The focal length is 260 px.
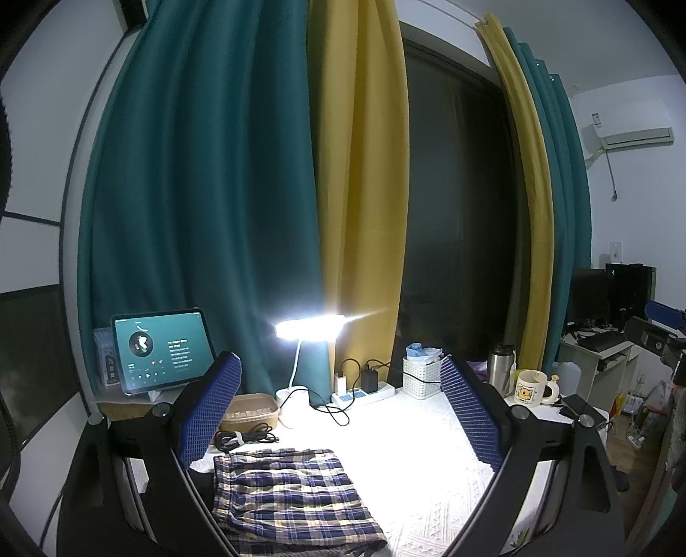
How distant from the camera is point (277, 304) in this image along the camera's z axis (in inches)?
23.88

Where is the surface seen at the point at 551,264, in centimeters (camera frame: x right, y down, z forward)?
(81.0, -7.7, 77.0)

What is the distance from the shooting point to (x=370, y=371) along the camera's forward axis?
734 mm

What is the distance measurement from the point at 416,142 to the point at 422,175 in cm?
12.3

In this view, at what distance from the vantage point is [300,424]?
590mm

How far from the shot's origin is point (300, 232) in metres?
0.554

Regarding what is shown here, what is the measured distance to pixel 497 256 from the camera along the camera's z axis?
96.3cm

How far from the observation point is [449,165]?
33.98 inches

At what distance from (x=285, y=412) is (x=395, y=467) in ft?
1.041

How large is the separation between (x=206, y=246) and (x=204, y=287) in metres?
0.098

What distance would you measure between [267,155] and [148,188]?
0.308 meters

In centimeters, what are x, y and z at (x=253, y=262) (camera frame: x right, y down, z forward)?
(-20.5, -5.2, 59.8)

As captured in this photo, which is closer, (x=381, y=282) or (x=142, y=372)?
(x=142, y=372)

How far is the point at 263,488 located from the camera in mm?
321

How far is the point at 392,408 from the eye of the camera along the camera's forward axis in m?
0.680

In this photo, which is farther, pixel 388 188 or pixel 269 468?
pixel 388 188

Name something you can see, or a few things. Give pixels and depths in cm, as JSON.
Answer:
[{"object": "lit white desk lamp", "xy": [310, 327], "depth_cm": 52.5}, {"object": "white slatted plastic basket", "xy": [422, 378], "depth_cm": 70.1}, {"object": "folded blue-and-cream plaid pants", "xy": [288, 496], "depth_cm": 31.1}, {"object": "shallow tan tray", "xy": [250, 410], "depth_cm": 55.7}, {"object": "steel flask", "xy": [500, 373], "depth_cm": 61.4}, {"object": "cream cartoon mug", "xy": [531, 387], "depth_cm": 53.8}]
